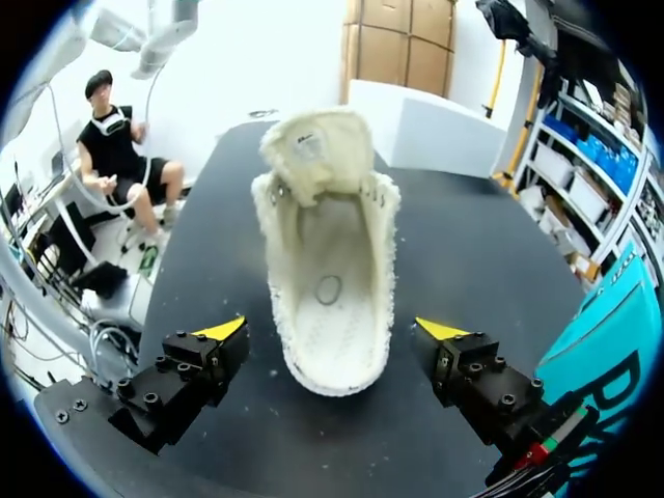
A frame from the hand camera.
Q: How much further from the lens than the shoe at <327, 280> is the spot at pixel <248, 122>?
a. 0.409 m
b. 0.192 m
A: a.
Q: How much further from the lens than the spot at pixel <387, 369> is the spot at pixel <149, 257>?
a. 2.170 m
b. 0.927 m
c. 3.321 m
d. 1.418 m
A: b.
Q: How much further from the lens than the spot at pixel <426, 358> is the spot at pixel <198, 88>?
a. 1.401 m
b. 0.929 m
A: b.
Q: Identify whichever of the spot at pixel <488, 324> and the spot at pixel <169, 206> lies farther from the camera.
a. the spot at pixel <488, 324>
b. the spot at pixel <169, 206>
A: b.
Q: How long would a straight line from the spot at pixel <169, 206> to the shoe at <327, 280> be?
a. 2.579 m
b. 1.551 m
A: b.
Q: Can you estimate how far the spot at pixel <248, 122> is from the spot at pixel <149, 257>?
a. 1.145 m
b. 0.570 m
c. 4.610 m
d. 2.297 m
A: a.
